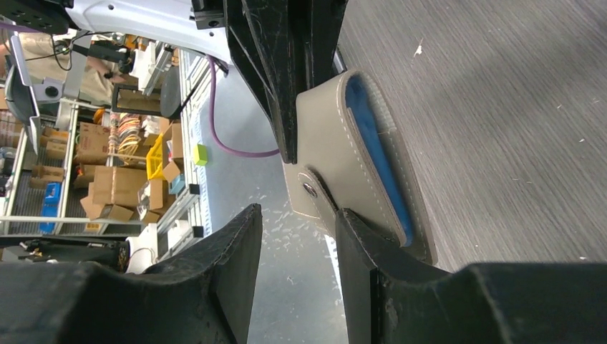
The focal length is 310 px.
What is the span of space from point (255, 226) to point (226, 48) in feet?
1.087

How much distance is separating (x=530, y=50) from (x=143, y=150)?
3540 millimetres

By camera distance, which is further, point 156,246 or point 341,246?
point 156,246

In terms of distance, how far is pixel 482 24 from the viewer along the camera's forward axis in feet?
1.067

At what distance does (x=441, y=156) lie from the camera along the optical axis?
1.119 feet

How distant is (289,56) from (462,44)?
0.928ft

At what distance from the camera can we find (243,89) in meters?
0.703

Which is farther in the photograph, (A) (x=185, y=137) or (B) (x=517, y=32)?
(A) (x=185, y=137)

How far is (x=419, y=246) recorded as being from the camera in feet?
0.398

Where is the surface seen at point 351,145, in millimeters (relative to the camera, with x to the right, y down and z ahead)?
(17, -10, 110)

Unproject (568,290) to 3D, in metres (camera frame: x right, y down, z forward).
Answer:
(0.028, 0.013, 0.033)

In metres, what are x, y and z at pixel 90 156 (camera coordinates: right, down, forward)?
(-2.412, -0.187, 3.443)

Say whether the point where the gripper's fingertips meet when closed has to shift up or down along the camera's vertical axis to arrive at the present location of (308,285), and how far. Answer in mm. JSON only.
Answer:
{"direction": "down", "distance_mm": 152}

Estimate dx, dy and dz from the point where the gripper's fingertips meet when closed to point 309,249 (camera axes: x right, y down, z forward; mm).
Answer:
(10, 99, 324)

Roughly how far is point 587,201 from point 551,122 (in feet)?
0.235

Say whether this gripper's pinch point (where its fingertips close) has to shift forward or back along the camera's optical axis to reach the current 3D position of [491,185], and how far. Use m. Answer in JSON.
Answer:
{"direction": "forward", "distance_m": 0.150}

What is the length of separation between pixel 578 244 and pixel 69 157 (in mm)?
4172

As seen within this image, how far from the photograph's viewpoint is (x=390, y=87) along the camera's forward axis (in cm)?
40.4

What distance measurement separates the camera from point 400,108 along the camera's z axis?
38.9cm

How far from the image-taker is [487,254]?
0.967ft

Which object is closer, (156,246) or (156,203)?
(156,246)

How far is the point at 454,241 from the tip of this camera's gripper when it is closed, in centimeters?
23.8

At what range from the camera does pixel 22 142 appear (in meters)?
3.170

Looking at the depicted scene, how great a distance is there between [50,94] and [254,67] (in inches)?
29.95

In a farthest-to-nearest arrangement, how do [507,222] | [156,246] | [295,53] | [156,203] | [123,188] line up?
[123,188], [156,203], [156,246], [507,222], [295,53]

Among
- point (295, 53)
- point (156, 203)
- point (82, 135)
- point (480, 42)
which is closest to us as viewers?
point (295, 53)

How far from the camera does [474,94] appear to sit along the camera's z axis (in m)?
0.322
